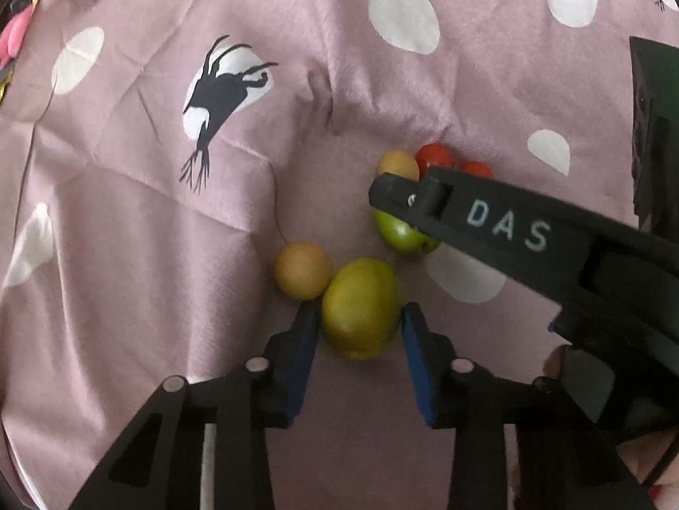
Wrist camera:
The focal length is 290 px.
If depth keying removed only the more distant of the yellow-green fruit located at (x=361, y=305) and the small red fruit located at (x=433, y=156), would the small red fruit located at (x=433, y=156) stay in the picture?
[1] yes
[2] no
[2] no
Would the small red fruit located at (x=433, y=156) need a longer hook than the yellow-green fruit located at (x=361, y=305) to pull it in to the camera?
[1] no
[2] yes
[2] yes
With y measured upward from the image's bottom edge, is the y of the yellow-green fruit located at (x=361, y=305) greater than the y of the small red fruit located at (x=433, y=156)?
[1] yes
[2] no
[2] no
